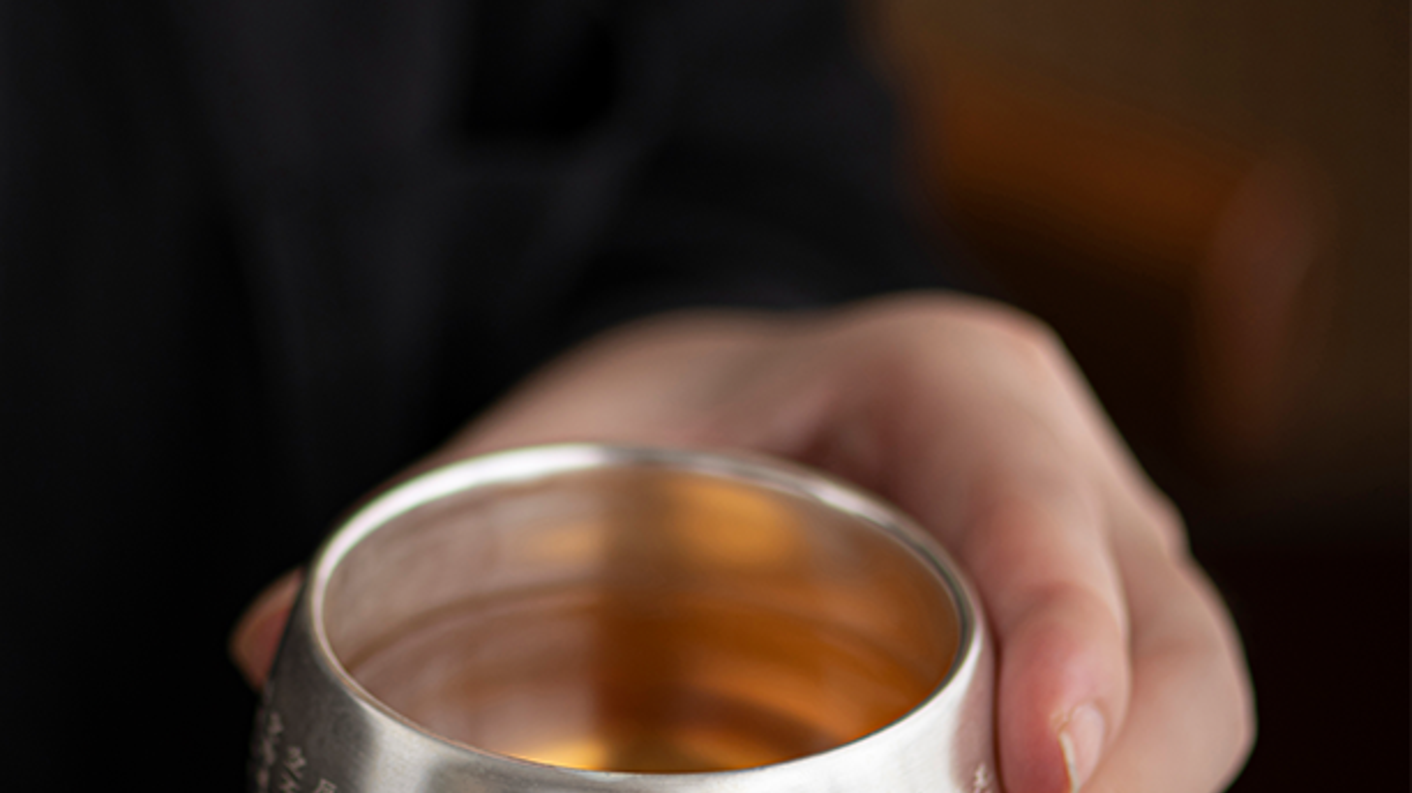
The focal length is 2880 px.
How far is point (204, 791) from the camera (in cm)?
39.2
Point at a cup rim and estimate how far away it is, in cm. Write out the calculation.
Location: (642, 455)
Endpoints: (317, 552), (981, 614)
Size in the image = sqrt((981 - 317)^2 + (614 - 552)^2) = 667 px
Real size: about 6.4 cm
Distance from the camera = focal length * real size / size in the image = 2880 * 6.4 / 667 = 27.6 cm
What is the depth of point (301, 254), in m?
0.367
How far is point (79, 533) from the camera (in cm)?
36.9
